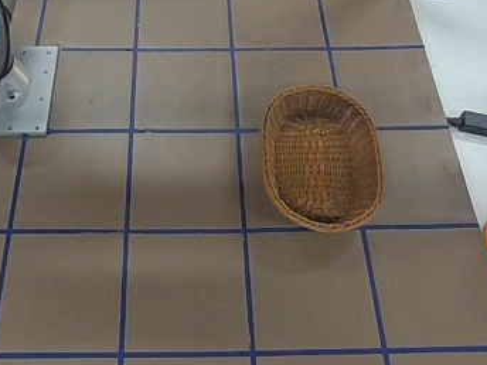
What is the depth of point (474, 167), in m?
1.216
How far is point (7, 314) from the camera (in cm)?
98.2
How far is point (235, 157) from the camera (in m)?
1.148
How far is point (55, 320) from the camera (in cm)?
97.8
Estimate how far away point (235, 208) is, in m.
1.087
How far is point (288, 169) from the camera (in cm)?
111.4
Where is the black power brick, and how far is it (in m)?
(467, 120), 1.266 m
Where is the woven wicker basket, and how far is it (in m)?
(322, 145), 1.141 m
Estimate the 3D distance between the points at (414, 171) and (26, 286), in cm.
84.2
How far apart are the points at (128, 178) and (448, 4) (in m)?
1.054
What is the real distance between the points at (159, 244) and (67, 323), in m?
0.231
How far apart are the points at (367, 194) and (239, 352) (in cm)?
40.1
